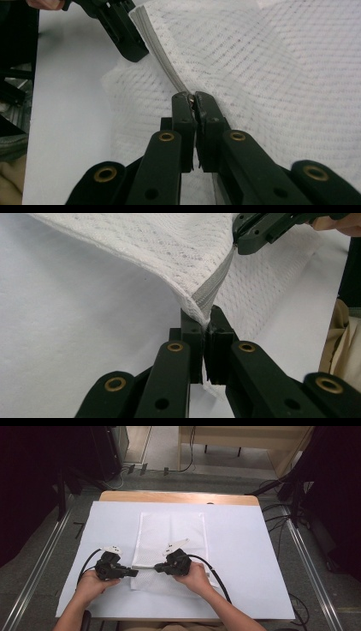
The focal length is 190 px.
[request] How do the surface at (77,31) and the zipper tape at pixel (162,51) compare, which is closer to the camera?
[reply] the zipper tape at pixel (162,51)
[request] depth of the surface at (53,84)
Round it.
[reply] 8 inches
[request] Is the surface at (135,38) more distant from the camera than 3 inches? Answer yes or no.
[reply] yes
